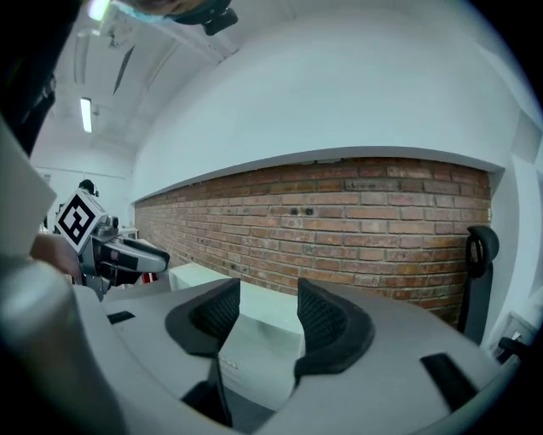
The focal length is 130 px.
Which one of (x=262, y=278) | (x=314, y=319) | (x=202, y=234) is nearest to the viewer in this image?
(x=314, y=319)

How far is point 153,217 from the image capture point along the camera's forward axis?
1554 millimetres

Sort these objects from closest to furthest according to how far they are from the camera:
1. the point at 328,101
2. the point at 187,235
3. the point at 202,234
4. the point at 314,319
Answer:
the point at 314,319 < the point at 328,101 < the point at 202,234 < the point at 187,235

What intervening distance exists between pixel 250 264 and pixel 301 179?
548mm

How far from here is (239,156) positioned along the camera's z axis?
1.949ft

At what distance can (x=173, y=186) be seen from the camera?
3.291ft

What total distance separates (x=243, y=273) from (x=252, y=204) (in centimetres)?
42.5

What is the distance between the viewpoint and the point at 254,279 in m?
0.711

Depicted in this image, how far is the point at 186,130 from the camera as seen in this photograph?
35.36 inches

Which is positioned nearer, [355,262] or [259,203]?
[355,262]

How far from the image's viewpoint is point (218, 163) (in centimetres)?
66.3

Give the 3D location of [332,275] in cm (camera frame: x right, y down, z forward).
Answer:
(27.3, 26.1, 52.6)

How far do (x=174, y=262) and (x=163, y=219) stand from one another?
0.575 m

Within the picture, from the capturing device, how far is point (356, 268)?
1.574 feet

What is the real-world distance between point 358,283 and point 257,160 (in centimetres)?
71.2

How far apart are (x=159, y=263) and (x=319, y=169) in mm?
635

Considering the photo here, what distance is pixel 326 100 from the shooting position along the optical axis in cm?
39.4

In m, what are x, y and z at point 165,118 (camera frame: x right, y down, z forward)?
(-1.634, -1.526, 1.327)

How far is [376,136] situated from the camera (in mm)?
329

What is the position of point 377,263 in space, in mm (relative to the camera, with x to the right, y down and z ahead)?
(447, 199, 441)

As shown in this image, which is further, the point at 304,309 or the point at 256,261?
the point at 256,261

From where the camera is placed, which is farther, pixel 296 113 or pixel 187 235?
pixel 187 235

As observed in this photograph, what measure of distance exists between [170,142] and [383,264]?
195.6cm
